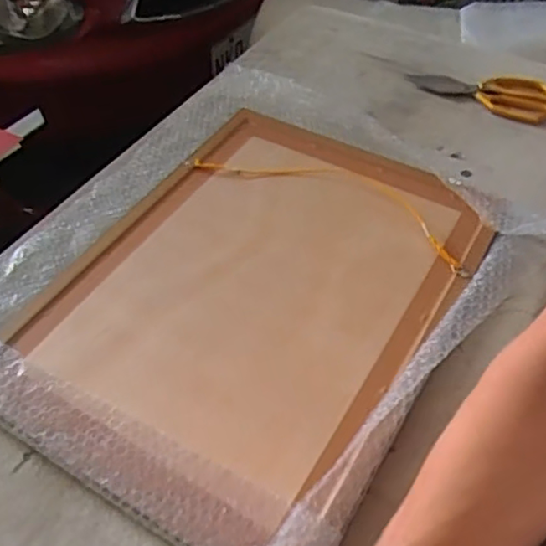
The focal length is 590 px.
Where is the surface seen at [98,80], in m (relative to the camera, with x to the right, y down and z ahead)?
(-0.386, -0.425, 1.308)

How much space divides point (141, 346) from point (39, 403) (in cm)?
11.7

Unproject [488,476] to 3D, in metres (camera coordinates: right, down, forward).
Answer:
(0.113, 0.106, 0.313)

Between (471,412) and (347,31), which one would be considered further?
(347,31)

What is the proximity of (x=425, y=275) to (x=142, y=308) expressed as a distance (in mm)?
330

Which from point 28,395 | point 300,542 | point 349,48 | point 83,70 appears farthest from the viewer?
point 83,70

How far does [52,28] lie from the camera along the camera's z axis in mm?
1306

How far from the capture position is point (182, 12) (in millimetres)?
1410

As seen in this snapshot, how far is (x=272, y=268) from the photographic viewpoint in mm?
718

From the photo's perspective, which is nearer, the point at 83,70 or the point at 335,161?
the point at 335,161

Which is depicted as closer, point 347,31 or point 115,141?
point 347,31

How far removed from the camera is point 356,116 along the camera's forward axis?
91.9 cm

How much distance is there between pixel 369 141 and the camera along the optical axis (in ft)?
2.87

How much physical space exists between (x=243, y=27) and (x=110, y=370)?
1225 mm

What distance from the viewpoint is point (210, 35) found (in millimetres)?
1493

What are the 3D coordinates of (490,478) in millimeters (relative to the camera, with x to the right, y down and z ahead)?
(114, 108, 313)

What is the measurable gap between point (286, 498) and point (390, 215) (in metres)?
0.39

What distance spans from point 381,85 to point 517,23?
0.48m

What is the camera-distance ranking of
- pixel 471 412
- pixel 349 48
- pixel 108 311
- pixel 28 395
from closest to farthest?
1. pixel 471 412
2. pixel 28 395
3. pixel 108 311
4. pixel 349 48

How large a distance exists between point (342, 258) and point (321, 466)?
265 mm

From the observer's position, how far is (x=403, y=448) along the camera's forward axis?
57.9 centimetres

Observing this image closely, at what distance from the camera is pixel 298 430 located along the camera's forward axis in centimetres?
58.0

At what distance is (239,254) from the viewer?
0.73 m
